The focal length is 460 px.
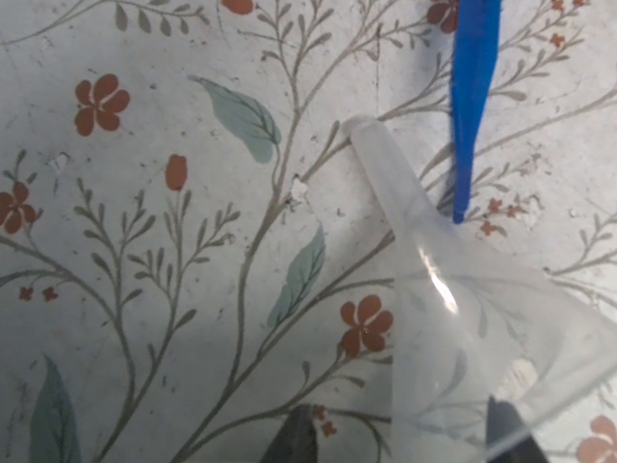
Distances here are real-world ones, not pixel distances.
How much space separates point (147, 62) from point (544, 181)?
0.119 m

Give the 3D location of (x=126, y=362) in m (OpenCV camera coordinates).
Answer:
(-0.047, 0.032, 0.146)

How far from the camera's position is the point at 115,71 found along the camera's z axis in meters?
0.144

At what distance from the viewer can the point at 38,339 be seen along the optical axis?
15.1 centimetres

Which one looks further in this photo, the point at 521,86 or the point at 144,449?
the point at 144,449

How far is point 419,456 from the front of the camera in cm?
13.1

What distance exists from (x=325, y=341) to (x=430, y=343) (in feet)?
0.095

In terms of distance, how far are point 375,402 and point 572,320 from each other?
58 mm

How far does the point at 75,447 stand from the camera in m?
0.150

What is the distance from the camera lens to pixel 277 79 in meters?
0.135

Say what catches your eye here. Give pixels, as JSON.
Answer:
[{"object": "clear funnel", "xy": [460, 318]}]

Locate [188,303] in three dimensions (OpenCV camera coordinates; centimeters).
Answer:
(-3.1, 1.8, 14.2)

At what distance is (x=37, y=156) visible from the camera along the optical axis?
150 mm

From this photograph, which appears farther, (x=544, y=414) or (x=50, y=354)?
(x=50, y=354)

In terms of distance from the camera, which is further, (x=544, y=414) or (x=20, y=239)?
(x=20, y=239)

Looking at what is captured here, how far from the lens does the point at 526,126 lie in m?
0.121

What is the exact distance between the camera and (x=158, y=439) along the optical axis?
145 millimetres

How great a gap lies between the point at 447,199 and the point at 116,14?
0.109 meters
